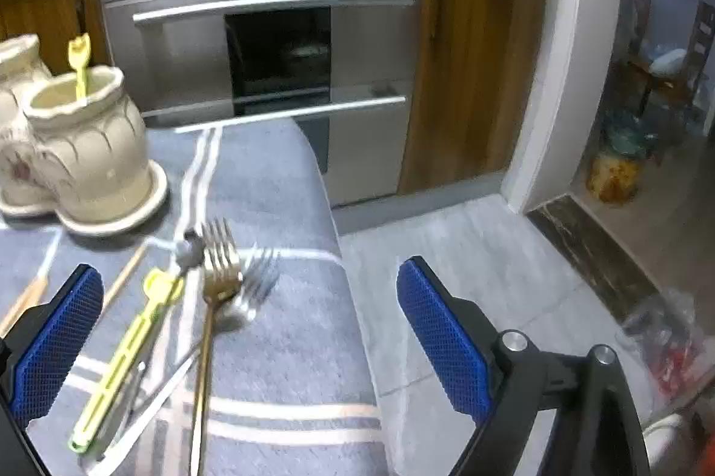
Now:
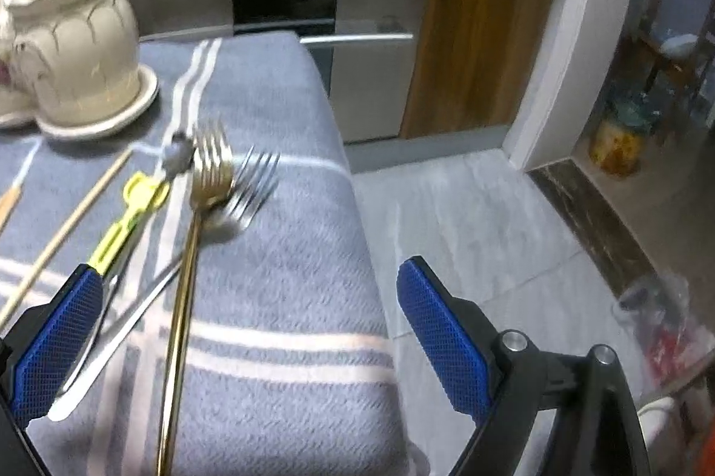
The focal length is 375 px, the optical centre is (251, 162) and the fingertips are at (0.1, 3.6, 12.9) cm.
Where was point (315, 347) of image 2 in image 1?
[313, 416]
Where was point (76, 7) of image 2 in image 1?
[92, 121]
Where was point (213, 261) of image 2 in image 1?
[225, 348]
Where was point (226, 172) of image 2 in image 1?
[234, 271]
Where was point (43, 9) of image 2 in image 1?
[62, 123]
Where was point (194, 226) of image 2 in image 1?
[208, 318]
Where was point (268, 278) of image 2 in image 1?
[273, 360]
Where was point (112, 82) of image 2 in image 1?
[126, 183]
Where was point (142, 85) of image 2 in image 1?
[152, 182]
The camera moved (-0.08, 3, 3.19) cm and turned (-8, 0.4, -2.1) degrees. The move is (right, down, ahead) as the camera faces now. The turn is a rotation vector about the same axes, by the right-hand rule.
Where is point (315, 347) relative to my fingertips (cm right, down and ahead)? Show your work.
In image 1: (313, 416)
Lens distortion: too large to triangulate
Depth ≈ 14.6 cm
Right of the camera ≈ 2.7 cm
Down from the camera ≈ 8.0 cm
From the fingertips = (right, down, depth) - fingertips = (2.7, 8.0, 14.6) - (0.1, 3.6, 12.9) = (2.6, 4.4, 1.7) cm
If I closed now, would that point be between the fingertips? no
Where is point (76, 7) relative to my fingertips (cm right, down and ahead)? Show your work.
In image 1: (92, 121)
Lens distortion: too large to triangulate
Depth ≈ 19.4 cm
Right of the camera ≈ -10.6 cm
Down from the camera ≈ -9.3 cm
From the fingertips = (right, down, depth) - fingertips = (-10.6, -9.3, 19.4) - (0.1, 3.6, 12.9) = (-10.7, -12.9, 6.5) cm
If I closed now, would that point be between the fingertips? no
